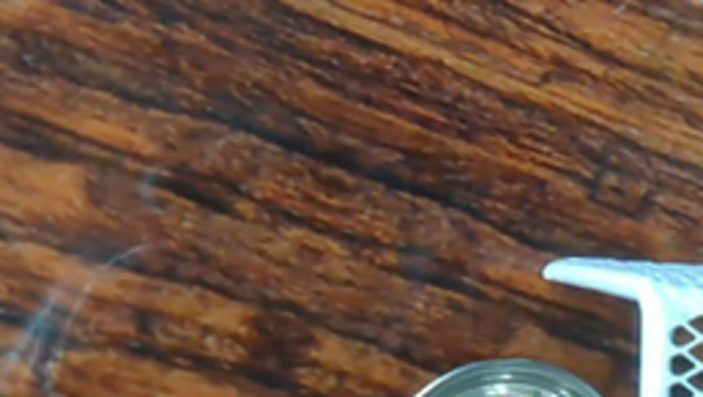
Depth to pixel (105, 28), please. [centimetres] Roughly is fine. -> 27 centimetres, roughly.
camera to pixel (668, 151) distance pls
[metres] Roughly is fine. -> That's 0.29 metres.
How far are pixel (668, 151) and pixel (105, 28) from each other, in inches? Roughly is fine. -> They're about 5 inches apart.
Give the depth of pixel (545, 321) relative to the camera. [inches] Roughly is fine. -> Somewhere near 11 inches.
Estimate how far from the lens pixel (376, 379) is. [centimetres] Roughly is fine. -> Approximately 28 centimetres.
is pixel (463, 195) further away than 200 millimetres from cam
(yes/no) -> Yes.
